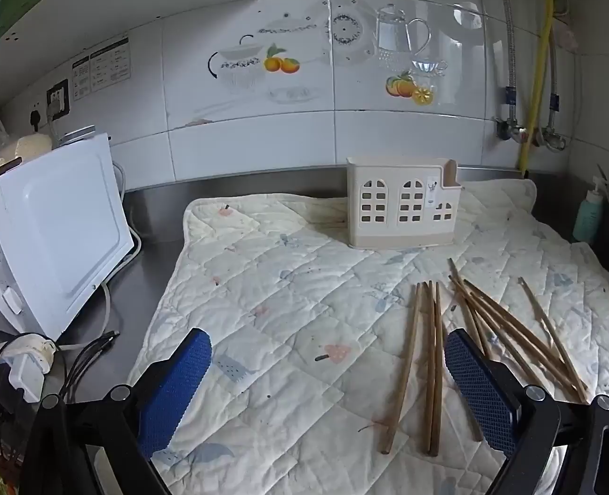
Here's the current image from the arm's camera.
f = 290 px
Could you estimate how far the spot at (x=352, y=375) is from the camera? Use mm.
257 millimeters
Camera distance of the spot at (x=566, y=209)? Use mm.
533 millimeters
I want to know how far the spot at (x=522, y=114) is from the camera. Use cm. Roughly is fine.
47 centimeters
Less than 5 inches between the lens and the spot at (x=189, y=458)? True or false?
false
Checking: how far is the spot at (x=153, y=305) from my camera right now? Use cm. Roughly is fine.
39 centimeters
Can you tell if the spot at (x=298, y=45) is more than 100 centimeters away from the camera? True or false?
false
